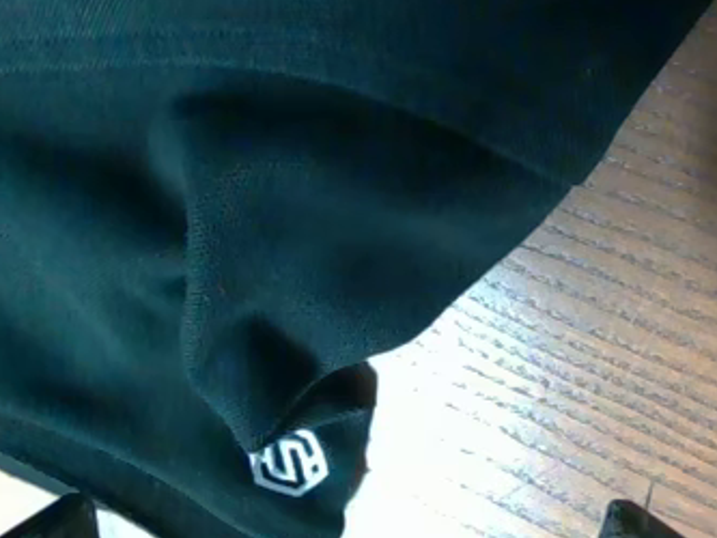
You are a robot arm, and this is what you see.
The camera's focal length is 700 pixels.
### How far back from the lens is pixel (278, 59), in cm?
About 13.2 centimetres.

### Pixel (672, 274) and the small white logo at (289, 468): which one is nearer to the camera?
Pixel (672, 274).

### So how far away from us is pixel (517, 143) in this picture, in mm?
About 128 millimetres.

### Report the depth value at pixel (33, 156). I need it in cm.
About 15.1 centimetres.

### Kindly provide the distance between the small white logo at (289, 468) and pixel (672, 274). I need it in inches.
About 3.6 inches.

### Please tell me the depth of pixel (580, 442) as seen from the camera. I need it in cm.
About 15.1 centimetres.

